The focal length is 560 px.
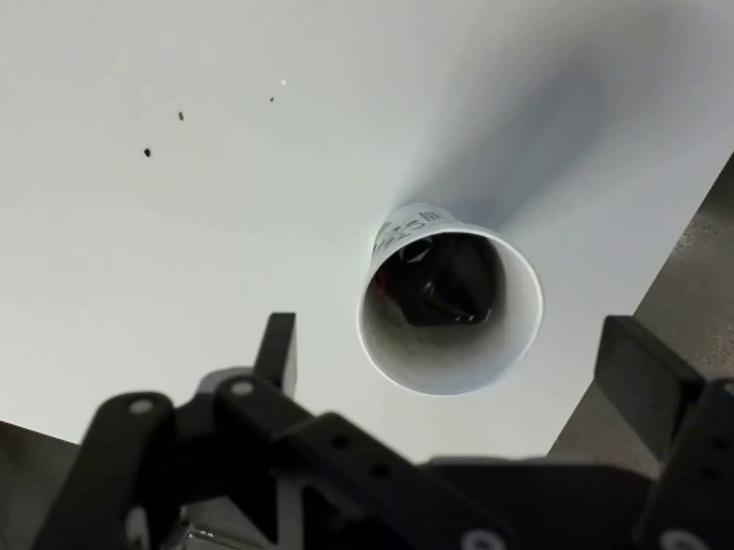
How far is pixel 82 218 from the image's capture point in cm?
35.8

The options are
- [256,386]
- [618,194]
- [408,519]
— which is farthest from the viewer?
[618,194]

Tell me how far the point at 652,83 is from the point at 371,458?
34.5 centimetres

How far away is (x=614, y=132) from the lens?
0.358 metres

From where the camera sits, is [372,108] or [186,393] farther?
[186,393]

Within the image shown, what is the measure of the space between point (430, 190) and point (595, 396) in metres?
1.115

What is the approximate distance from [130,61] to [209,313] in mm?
167

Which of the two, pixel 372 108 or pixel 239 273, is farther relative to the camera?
pixel 239 273

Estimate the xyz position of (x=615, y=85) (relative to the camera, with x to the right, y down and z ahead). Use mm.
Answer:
(150, -115, 348)

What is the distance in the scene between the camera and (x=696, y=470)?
0.286ft

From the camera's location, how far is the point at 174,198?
35.6 centimetres

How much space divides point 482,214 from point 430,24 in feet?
0.394

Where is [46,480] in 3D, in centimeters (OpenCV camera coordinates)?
(-73.8, 47.2, 125.3)

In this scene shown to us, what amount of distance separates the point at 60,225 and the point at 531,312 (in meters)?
0.297

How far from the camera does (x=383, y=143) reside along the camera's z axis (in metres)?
0.351

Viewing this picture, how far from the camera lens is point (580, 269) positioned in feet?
1.267

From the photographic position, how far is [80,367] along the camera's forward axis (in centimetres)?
39.4

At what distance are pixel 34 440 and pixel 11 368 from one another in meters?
0.998

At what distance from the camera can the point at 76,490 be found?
84 millimetres

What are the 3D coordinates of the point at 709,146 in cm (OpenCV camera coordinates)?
(21.5, -8.1, 36.4)

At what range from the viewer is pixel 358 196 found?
0.362 m

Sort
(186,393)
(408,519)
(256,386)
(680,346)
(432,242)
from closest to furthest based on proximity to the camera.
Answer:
1. (408,519)
2. (256,386)
3. (432,242)
4. (186,393)
5. (680,346)

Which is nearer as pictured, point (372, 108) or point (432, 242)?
point (432, 242)
